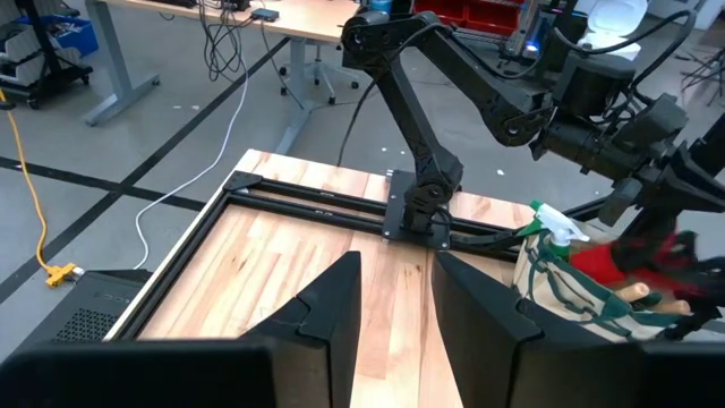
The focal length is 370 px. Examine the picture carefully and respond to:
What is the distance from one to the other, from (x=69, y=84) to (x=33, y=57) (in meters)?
0.34

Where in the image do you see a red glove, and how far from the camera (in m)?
[606, 258], 0.505 m

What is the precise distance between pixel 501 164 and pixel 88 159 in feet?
8.34

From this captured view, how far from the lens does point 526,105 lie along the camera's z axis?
1.604 ft

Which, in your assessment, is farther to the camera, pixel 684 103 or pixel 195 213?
pixel 684 103

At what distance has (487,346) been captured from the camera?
0.07m

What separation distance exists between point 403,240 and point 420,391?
26.1cm

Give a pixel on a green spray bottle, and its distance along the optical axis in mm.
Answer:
(554,217), 544 mm

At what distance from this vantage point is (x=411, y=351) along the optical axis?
0.53 metres

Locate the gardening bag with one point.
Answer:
(544,281)

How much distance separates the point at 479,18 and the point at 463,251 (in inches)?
149.00

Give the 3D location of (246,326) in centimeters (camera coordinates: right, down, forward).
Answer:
(-17.2, 17.2, 52.6)

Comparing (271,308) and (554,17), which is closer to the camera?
(271,308)

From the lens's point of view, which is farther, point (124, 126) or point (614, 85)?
point (124, 126)

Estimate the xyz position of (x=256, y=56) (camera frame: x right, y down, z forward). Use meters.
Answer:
(-0.986, -1.367, 3.299)

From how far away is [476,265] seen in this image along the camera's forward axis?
668mm

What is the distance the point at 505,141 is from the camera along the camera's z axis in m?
0.50

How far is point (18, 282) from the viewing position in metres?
1.43

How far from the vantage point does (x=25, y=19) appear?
217.8cm

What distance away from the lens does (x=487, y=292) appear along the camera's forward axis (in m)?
0.08
